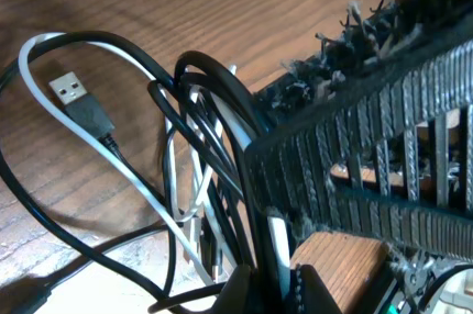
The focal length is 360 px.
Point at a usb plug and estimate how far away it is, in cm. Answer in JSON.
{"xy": [85, 111], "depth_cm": 17.5}
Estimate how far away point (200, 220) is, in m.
0.215
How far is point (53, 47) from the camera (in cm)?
17.2
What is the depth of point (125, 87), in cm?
19.5
